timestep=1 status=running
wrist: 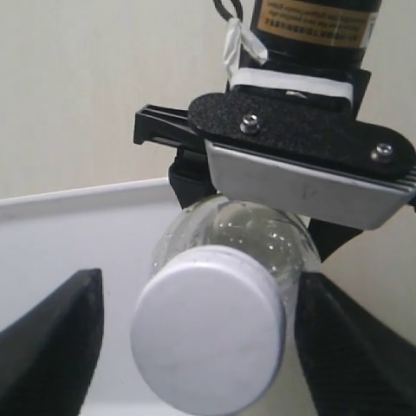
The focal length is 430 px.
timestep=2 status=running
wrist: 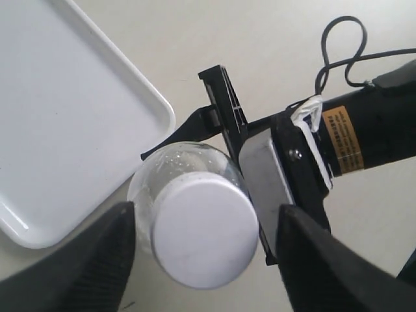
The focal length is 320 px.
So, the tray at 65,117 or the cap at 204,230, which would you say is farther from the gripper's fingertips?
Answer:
The tray.
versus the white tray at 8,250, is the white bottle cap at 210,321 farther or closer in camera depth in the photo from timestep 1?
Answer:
Closer.
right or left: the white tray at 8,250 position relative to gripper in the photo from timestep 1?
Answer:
Left.
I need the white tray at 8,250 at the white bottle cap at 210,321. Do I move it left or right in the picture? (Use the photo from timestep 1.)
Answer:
Right.
